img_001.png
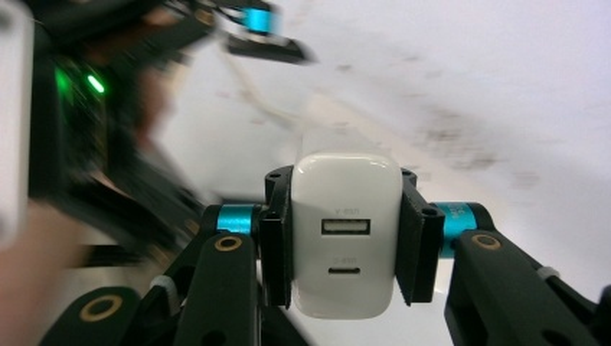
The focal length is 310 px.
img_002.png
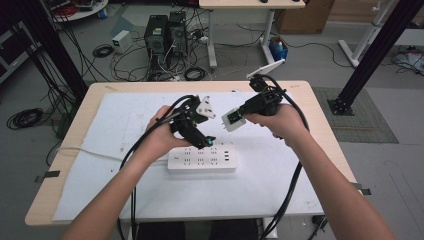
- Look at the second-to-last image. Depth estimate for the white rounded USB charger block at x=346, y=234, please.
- Around 86 millimetres.
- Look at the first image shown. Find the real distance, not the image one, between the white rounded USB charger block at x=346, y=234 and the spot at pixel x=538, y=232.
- roughly 217 millimetres
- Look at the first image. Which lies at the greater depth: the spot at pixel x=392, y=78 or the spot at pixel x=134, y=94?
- I think the spot at pixel x=392, y=78.
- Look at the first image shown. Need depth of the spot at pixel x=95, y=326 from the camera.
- 50 millimetres or so.
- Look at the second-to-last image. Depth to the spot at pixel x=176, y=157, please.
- Maybe 514 millimetres.
